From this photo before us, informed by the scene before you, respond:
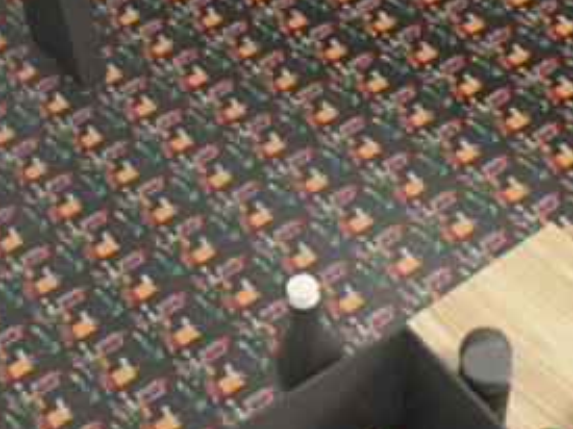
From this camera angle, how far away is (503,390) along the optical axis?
136.8cm

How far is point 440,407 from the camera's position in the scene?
1.320 m

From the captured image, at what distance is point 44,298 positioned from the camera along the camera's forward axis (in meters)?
2.753

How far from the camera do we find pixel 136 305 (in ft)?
8.933
